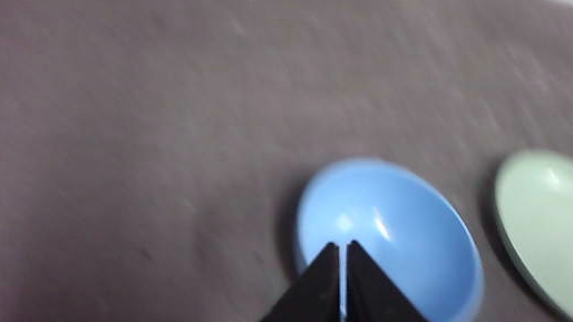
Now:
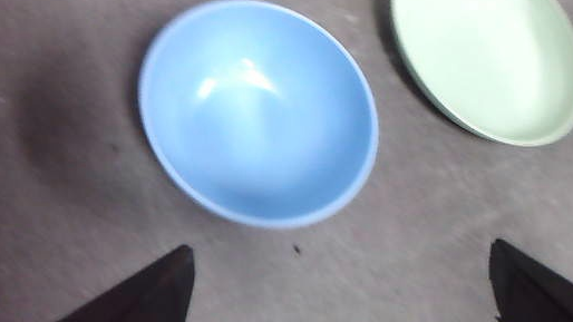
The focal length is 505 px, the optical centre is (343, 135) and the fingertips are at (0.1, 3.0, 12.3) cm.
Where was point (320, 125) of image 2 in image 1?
[427, 275]
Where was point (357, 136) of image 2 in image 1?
[459, 288]
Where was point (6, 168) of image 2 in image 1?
[179, 256]
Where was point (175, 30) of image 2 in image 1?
[333, 174]
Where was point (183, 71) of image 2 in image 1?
[330, 210]
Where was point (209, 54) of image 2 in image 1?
[350, 201]
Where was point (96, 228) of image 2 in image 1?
[230, 318]
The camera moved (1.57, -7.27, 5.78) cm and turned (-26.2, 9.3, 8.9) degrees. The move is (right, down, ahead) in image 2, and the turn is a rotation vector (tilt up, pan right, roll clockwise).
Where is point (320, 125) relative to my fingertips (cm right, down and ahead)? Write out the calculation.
In image 1: (427, 275)
Lens distortion: small
Corrected for the turn = (427, 275) rotated by (26.2, -9.3, -8.9) degrees = (345, 32)
Parallax in y = 32 - 125 = -93 px
Pixels from centre = 32 - 135 = -103 px
Depth = (focal length * move down - pixels from centre * move ahead) / parallax = (505 * (-7.27) - (-103) * 5.78) / (-93) = (-3671.35 - (-595.34)) / (-93) = -3076.01 / (-93) = 33.1 cm
Right of the camera = (x - centre x) * depth / focal length = (320 - 343) * 33.1 / 505 = -1.5 cm
Down from the camera = (y - centre y) * depth / focal length = (125 - 135) * 33.1 / 505 = -0.7 cm
From the fingertips = (right, down, depth) - fingertips = (-1.5, -0.7, 33.1) - (0.1, 3.0, 12.3) = (-1.6, -3.7, 20.8) cm
Between the fingers? no
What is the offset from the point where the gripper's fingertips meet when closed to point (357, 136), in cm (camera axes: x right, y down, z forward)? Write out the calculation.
In image 1: (459, 288)
Lens distortion: small
Corrected for the turn = (459, 288) rotated by (26.2, -9.3, -8.9) degrees = (376, 39)
Parallax in y = 39 - 136 = -97 px
Pixels from centre = 39 - 135 = -96 px
Depth = (focal length * move down - pixels from centre * move ahead) / parallax = (505 * (-7.27) - (-96) * 5.78) / (-97) = (-3671.35 - (-554.88)) / (-97) = -3116.47 / (-97) = 32.1 cm
Right of the camera = (x - centre x) * depth / focal length = (357 - 343) * 32.1 / 505 = 0.9 cm
Down from the camera = (y - centre y) * depth / focal length = (136 - 135) * 32.1 / 505 = 0.1 cm
From the fingertips = (right, down, depth) - fingertips = (0.9, 0.1, 32.1) - (0.1, 3.0, 12.3) = (0.8, -2.9, 19.8) cm
Between the fingers? no
